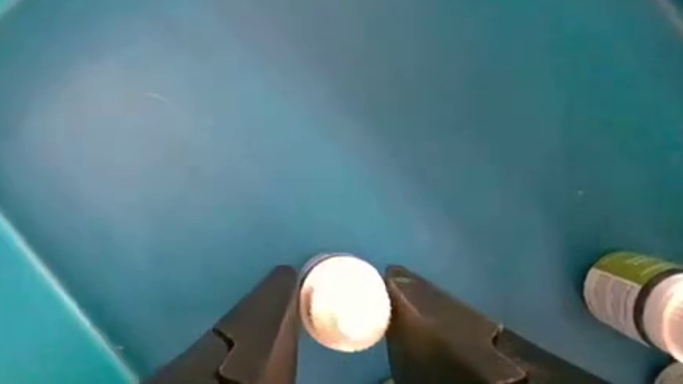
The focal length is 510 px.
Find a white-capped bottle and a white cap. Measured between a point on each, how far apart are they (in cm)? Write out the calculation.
White-capped bottle: pixel (682, 311), depth: about 9.7 cm
White cap: pixel (345, 311), depth: about 9.1 cm
Gap across the image: about 6.6 cm
Depth gap = 9.7 - 9.1 = 0.6 cm
Distance = sqrt(gap across the image^2 + depth gap^2) = sqrt(6.6^2 + 0.6^2) = 6.6 cm
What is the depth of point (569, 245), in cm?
12.9
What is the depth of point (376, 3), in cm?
12.8
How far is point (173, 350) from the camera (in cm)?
13.7
